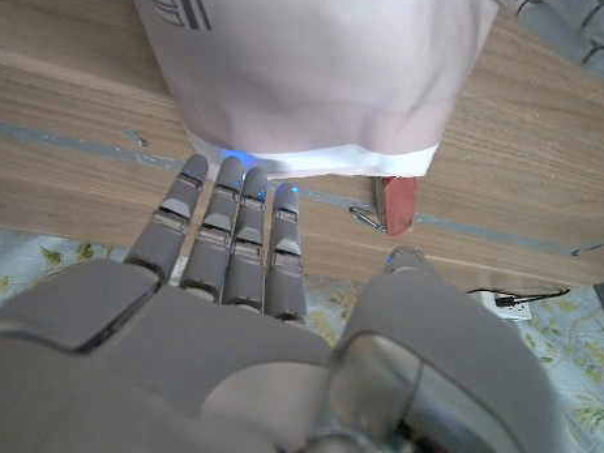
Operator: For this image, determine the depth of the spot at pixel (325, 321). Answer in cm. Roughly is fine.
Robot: I'd say 53 cm.
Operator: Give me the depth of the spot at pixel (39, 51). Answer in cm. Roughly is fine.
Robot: I'd say 18 cm.
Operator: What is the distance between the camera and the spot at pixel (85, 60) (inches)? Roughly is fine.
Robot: Approximately 7 in.
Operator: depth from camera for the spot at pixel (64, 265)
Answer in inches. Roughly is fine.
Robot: I'd say 17 in.
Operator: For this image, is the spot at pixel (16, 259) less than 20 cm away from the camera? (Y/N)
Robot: N
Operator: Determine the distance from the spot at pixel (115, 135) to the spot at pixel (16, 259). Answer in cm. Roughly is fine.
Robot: Close to 35 cm.
